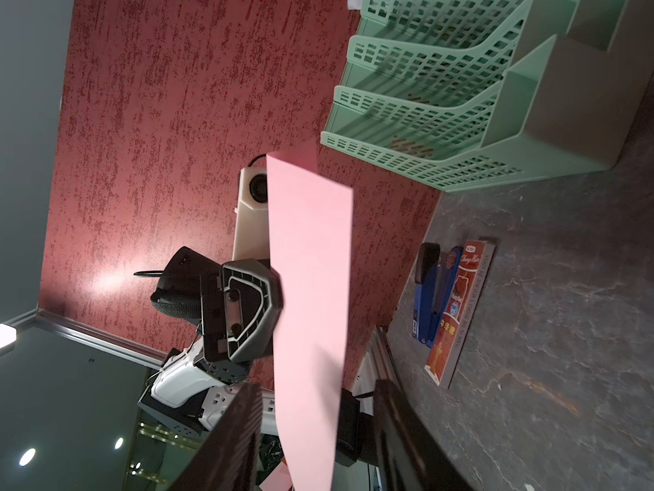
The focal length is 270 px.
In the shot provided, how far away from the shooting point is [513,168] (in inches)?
13.29

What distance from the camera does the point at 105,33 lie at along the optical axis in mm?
615

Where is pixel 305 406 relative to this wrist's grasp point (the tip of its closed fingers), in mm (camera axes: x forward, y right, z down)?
(30, -6, 19)

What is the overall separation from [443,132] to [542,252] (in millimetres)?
291

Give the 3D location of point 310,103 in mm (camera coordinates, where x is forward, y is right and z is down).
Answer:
(651, -41, -318)

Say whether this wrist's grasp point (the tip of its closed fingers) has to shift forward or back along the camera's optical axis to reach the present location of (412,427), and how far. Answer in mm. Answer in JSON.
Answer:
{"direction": "back", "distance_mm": 21}

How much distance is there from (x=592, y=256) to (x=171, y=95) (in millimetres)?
809

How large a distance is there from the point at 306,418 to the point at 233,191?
64.7 centimetres

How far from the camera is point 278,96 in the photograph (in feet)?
2.12

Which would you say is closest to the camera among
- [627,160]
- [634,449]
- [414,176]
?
[634,449]

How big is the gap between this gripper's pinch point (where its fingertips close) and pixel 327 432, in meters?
0.02

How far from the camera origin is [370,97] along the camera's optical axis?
47.0 centimetres

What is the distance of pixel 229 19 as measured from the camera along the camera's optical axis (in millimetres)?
612

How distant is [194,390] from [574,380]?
0.47 metres

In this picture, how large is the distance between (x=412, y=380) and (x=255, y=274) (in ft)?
1.40

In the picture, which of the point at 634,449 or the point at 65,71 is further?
the point at 65,71

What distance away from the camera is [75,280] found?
74.8 centimetres

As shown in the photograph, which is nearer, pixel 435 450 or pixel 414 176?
pixel 435 450

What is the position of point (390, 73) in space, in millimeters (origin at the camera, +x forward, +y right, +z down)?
(538, 123, -313)

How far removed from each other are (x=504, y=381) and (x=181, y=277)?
1.141ft

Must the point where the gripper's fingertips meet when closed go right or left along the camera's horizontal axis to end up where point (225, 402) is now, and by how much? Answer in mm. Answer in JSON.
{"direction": "left", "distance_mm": 170}

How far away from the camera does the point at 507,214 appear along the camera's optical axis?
1.231 feet

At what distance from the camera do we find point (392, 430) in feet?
0.26

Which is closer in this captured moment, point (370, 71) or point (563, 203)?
point (563, 203)

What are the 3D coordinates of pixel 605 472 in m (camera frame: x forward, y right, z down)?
(0.200, 0.190, 0.144)

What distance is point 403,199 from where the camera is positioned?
0.70 metres

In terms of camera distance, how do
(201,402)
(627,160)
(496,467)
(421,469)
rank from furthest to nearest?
(201,402) > (496,467) > (627,160) > (421,469)
